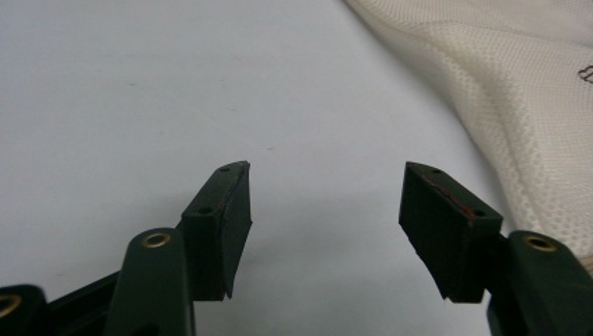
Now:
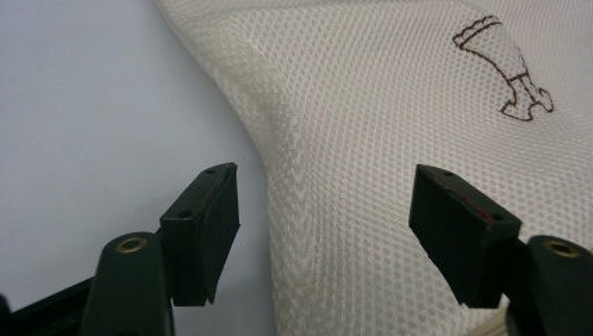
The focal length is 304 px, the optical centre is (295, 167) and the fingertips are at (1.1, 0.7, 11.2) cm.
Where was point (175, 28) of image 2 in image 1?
[387, 27]
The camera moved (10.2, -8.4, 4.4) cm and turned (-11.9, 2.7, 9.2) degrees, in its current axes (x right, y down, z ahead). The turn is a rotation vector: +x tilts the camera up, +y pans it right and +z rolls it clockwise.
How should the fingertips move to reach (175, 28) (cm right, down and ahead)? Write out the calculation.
Match in image 1: (387, 27)
Lens distortion: small
Without the rotation = (387, 27) rotated by (11.9, -2.7, -9.2) degrees = (351, -71)
Shift in x = 351 - 175 = 176 px
Pixels from centre = 351 - 295 = 56 px
Depth = (focal length * move right - pixels from centre * move ahead) / shift = (304 * 10.2 - 56 * 4.4) / 176 = (3100.8 - 246.4) / 176 = 2854.4 / 176 = 16.2 cm
Right of the camera = (x - centre x) * depth / focal length = (175 - 295) * 16.2 / 304 = -6.4 cm
Down from the camera = (y - centre y) * depth / focal length = (28 - 167) * 16.2 / 304 = -7.4 cm
Offset = (right, down, depth) - fingertips = (-6.4, -7.4, 16.2) - (1.1, 0.7, 11.2) = (-7.5, -8.1, 5.0) cm
Is that point where the fingertips would close? no
